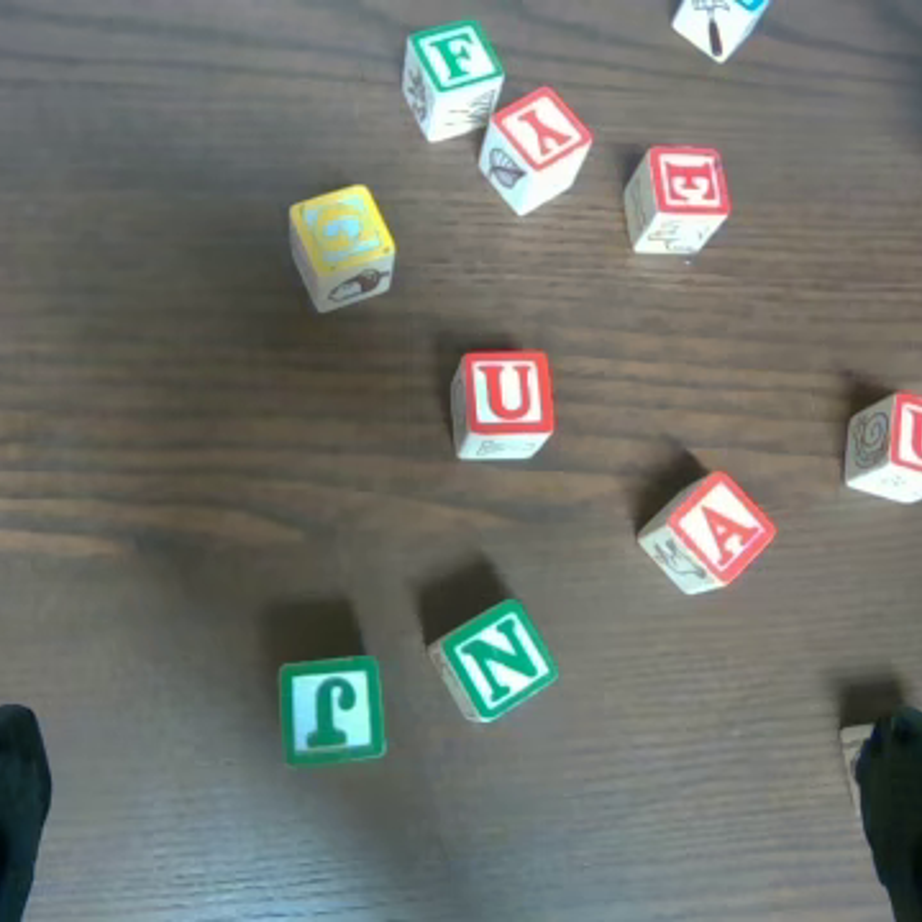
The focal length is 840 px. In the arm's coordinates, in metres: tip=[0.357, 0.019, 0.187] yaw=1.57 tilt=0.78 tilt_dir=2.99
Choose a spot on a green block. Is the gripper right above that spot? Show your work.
Green block: at (329, 687)
Going straight down, the gripper lands at: (361, 742)
Gap right in the image: about -0.010 m
Gap up in the image: about 0.016 m
Image right, in the arm's axes = (cos(yaw), sin(yaw)) = (cos(1.57), sin(1.57)) = (0.001, 1.000)
Image up, in the arm's axes = (-sin(yaw), cos(yaw)) = (-1.000, 0.001)
Move = gap right * image right + gap up * image up = -0.010 * (0.001, 1.000) + 0.016 * (-1.000, 0.001) = (-0.016, -0.010) m
New position = tip + move = (0.357, 0.019) + (-0.016, -0.010) = (0.341, 0.009) m
Length of the move = sqrt((-0.016)^2 + (-0.010)^2) = 0.019 m
Lined up (within 0.02 m)? 0.019 < 0.02, so yes
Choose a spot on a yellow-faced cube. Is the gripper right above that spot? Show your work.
Yellow-faced cube: at (334, 221)
Going straight down, the gripper lands at: (361, 742)
Gap right in the image: about -0.016 m
Gap up in the image: about 0.176 m
Image right, in the arm's axes = (cos(yaw), sin(yaw)) = (cos(1.57), sin(1.57)) = (0.001, 1.000)
Image up, in the arm's axes = (-sin(yaw), cos(yaw)) = (-1.000, 0.001)
Move = gap right * image right + gap up * image up = -0.016 * (0.001, 1.000) + 0.176 * (-1.000, 0.001) = (-0.176, -0.016) m
New position = tip + move = (0.357, 0.019) + (-0.176, -0.016) = (0.181, 0.003) m
Length of the move = sqrt((-0.176)^2 + (-0.016)^2) = 0.177 m
Lined up (within 0.02 m)? 0.177 >= 0.02, so no
